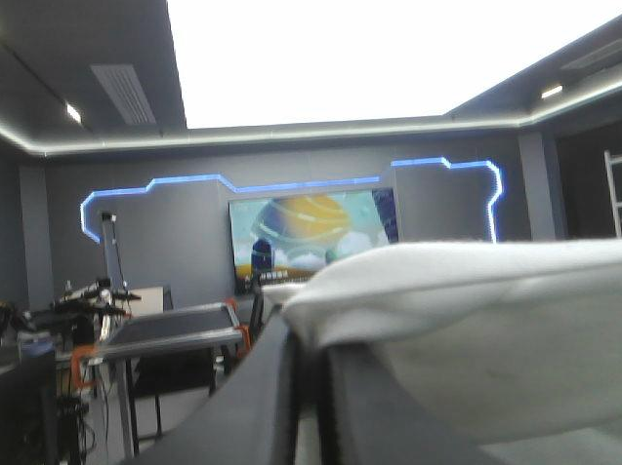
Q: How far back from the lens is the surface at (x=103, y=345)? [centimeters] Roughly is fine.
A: 238 centimeters or so.
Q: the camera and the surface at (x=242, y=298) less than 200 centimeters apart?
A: No
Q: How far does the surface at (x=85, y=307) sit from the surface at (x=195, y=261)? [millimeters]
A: Looks like 2649 millimeters.
